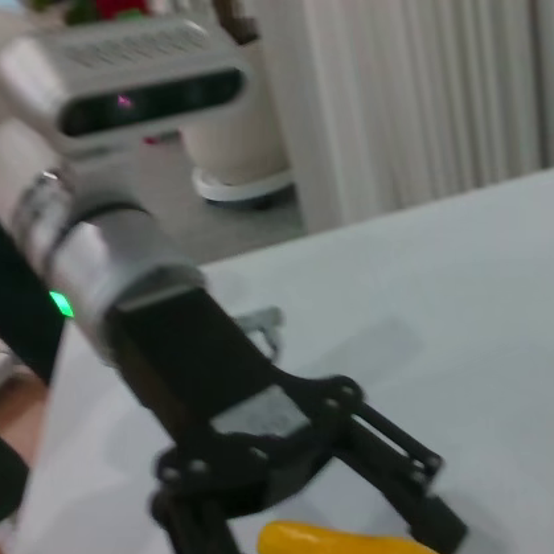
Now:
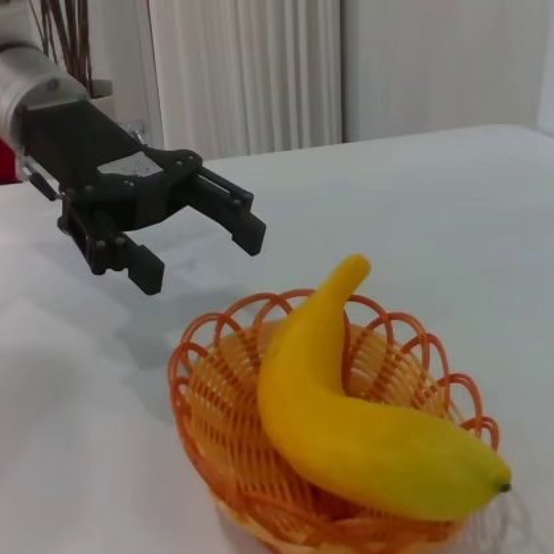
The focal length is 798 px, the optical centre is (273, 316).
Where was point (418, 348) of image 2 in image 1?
out of view
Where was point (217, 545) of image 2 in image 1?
out of view
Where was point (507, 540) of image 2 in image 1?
out of view
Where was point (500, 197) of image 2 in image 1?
out of view
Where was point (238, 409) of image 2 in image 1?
out of view
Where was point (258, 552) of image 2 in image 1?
out of view
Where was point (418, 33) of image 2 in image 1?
out of view
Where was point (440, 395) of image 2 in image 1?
out of view
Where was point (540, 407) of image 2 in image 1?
out of view
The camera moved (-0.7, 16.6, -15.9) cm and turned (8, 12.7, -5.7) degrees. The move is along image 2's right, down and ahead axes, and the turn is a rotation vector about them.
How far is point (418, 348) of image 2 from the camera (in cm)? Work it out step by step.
Match in image 1: out of view, so can't triangulate
Depth: about 44.8 cm
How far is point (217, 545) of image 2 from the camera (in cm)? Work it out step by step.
Match in image 1: out of view, so can't triangulate
Depth: about 31.9 cm
